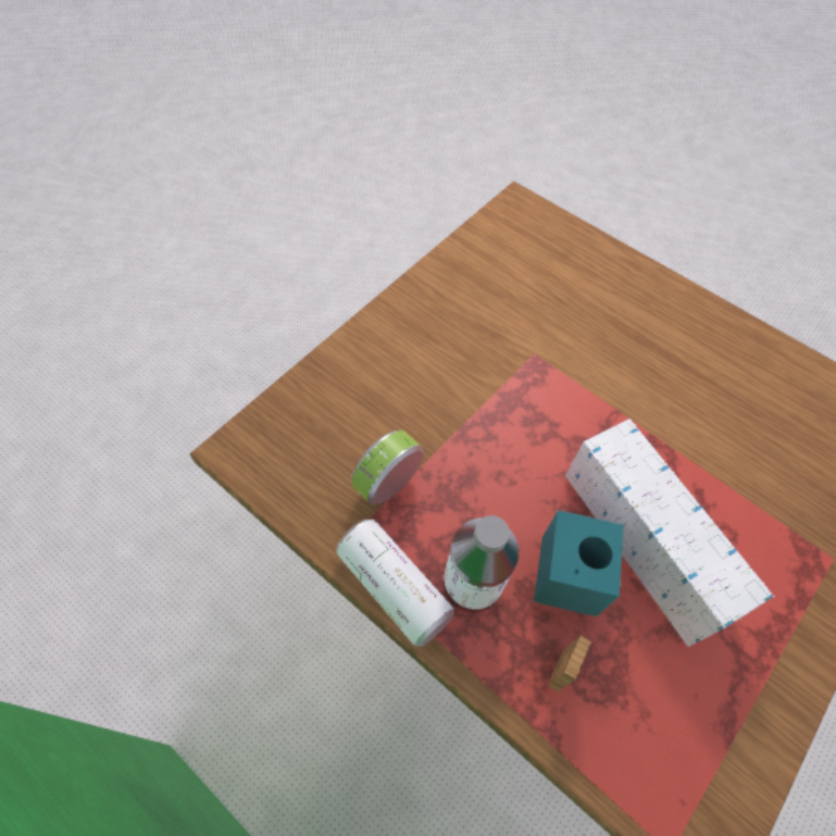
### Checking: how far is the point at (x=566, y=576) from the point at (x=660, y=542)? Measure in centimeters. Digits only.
10.3

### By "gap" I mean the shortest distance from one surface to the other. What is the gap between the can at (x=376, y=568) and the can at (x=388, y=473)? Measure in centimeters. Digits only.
2.0

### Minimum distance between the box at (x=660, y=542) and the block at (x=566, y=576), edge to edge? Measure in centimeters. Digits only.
1.7

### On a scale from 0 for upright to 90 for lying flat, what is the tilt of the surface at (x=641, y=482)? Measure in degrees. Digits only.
90

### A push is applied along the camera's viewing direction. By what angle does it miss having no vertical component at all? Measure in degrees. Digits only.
59

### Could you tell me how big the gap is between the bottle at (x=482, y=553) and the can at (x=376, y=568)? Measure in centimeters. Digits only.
1.0

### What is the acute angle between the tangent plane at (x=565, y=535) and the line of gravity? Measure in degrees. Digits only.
90

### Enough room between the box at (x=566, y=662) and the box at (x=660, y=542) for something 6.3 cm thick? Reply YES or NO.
YES.

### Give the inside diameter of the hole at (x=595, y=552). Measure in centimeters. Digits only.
3.4

